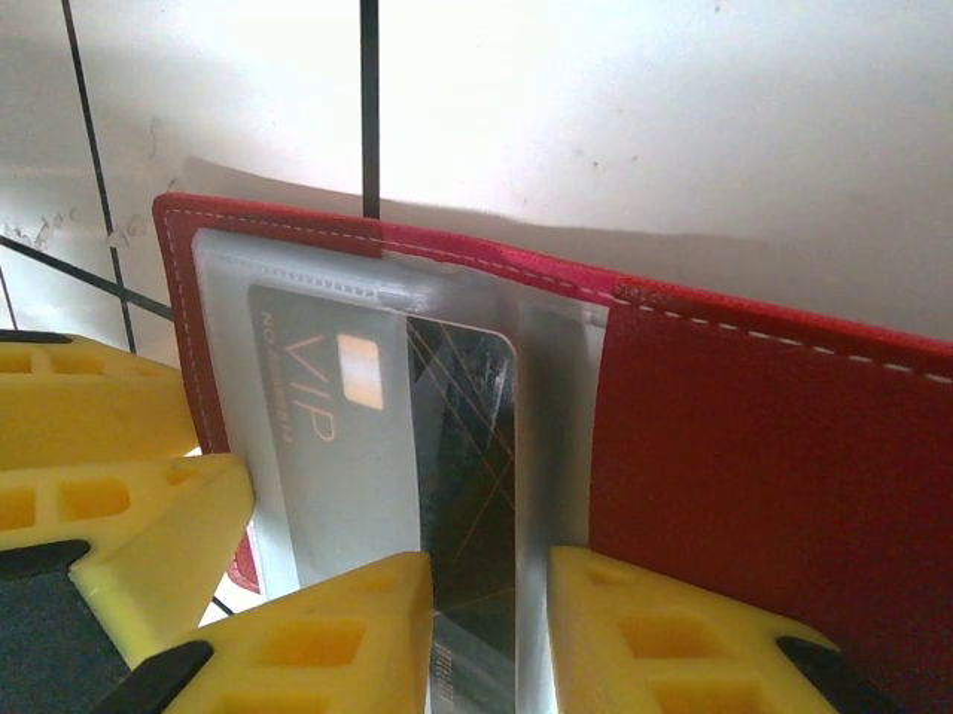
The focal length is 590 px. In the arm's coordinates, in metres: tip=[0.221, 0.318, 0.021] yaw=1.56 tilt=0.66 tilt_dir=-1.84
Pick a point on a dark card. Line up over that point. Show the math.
Dark card: at (469, 446)
Going straight down, the gripper lands at: (489, 580)
Error right in the image ≈ -0.001 m
Error up in the image ≈ 0.023 m
Image right, in the arm's axes = (cos(yaw), sin(yaw)) = (cos(1.56), sin(1.56)) = (0.011, 1.000)
Image up, in the arm's axes = (-sin(yaw), cos(yaw)) = (-1.000, 0.011)
Move = error right * image right + error up * image up = -0.001 * (0.011, 1.000) + 0.023 * (-1.000, 0.011) = (-0.023, -0.001) m
Goal = tip + move = (0.221, 0.318) + (-0.023, -0.001) = (0.198, 0.317) m
Distance to move = sqrt((-0.023)^2 + (-0.001)^2) = 0.023 m
Lined up already (within 0.02 m)? 0.023 >= 0.02, so no
